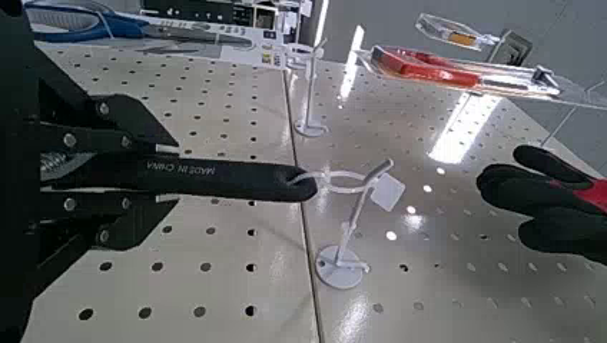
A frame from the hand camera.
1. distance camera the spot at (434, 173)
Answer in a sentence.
The spot at (434, 173) sits 32.3 cm from the camera.
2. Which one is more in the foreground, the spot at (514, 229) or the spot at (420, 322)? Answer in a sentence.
Comparing the spot at (514, 229) and the spot at (420, 322), the smaller distance from the camera belongs to the spot at (420, 322).
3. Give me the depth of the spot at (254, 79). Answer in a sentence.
The distance between the lens and the spot at (254, 79) is 40.8 cm.
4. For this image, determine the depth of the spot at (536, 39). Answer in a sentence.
The depth of the spot at (536, 39) is 143.2 cm.
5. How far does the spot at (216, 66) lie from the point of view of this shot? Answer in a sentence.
The estimated depth of the spot at (216, 66) from the camera is 41.7 cm.
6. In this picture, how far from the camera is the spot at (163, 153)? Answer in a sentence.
The estimated depth of the spot at (163, 153) from the camera is 13.3 cm.
